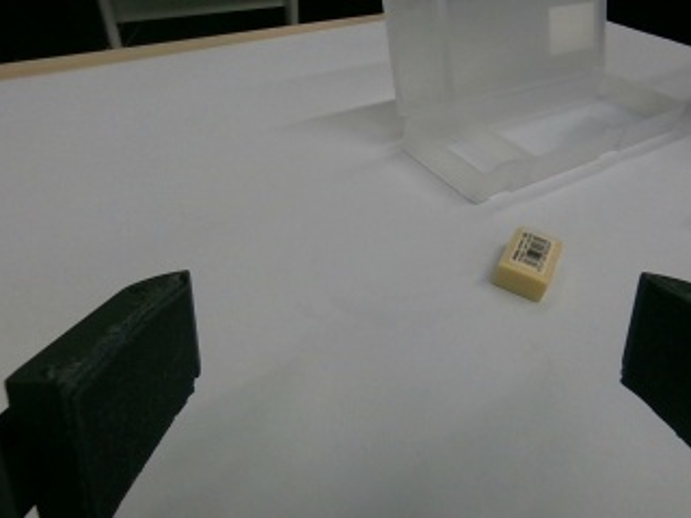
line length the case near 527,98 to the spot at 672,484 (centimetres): 27.8
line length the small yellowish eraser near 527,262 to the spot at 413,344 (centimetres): 6.6
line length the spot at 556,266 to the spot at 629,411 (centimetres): 6.7
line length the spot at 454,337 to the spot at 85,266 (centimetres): 16.6
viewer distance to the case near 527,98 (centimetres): 34.3
